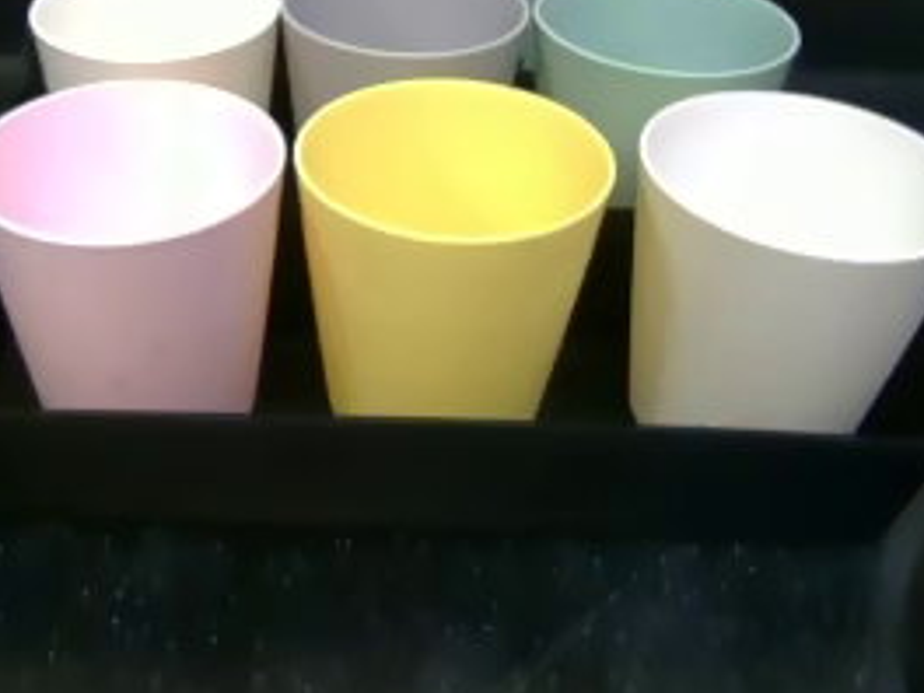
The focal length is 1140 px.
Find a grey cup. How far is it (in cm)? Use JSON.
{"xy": [386, 19], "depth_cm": 40.4}
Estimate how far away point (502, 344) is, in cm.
27.2
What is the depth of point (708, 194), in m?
0.316
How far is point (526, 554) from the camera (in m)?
0.288
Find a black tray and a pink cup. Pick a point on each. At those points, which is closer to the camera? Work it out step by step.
Black tray: at (278, 467), depth ≈ 27.8 cm
Pink cup: at (124, 176), depth ≈ 30.6 cm
Comparison: 27.8 < 30.6
Closer: black tray
